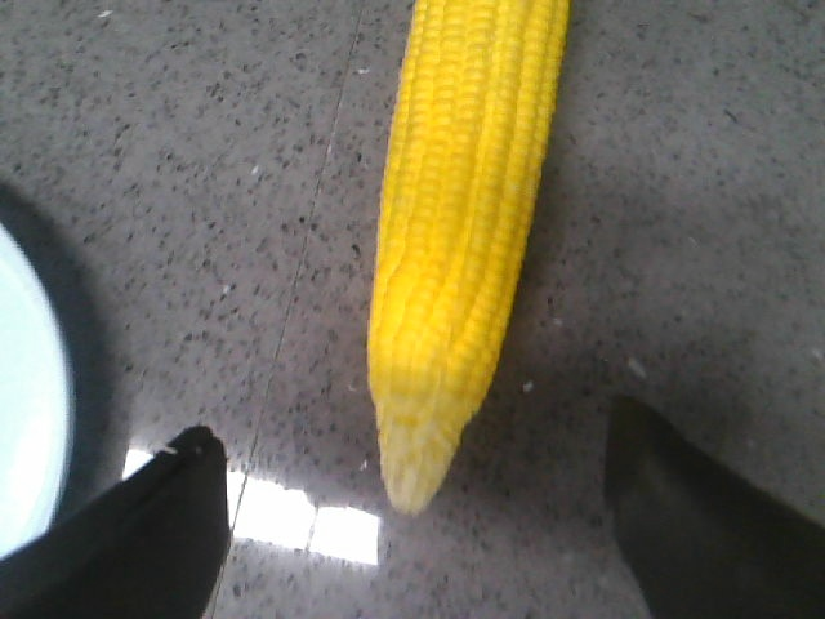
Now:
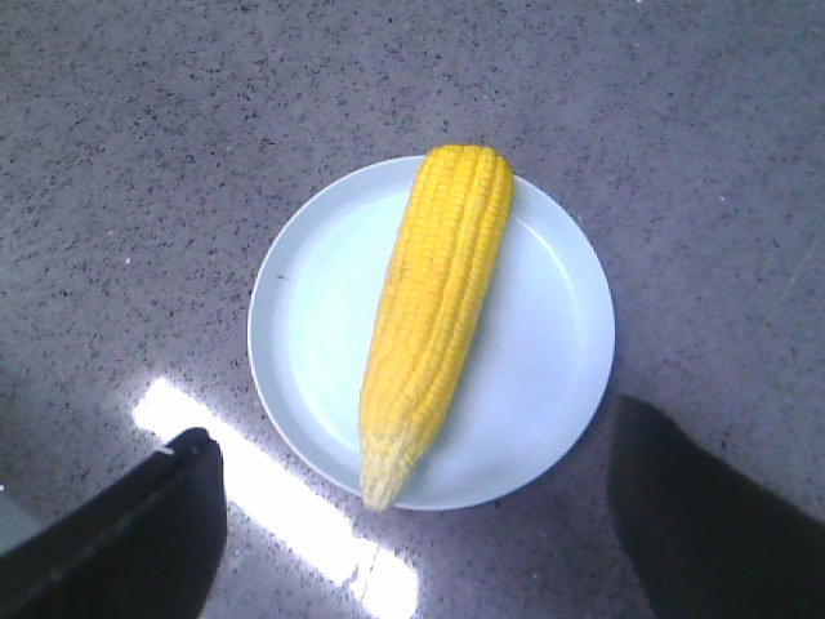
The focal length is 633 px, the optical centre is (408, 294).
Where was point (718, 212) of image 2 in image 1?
[207, 102]
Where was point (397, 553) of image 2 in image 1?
out of view
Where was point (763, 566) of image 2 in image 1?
on the gripper
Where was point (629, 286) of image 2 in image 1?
[113, 260]
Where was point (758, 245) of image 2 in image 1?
[273, 131]
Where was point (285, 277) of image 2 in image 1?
out of view
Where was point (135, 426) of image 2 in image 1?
out of view
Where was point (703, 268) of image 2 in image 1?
[208, 194]
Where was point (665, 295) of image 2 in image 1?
[167, 253]
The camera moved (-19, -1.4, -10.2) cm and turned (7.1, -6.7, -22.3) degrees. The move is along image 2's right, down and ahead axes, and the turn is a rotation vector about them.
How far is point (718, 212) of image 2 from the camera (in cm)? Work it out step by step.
In image 1: (207, 102)
Lens distortion: small
Without the rotation = (207, 102) rotated by (-7.1, 6.7, 22.3) degrees = (357, 143)
Disparity in x = 357 − 718 = -361 px
Pixels from centre = 357 − 408 = -51 px
Depth = (focal length × move right − pixels from centre × move ahead) / disparity = (633 × (-19) − (-51) × (-10.2)) / (-361) = (-12027 − 520.2) / (-361) = -12547.2 / (-361) = 34.8 cm
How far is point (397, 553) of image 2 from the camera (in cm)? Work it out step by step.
In image 1: out of view, so can't triangulate
Estimated depth ≈ 31.1 cm
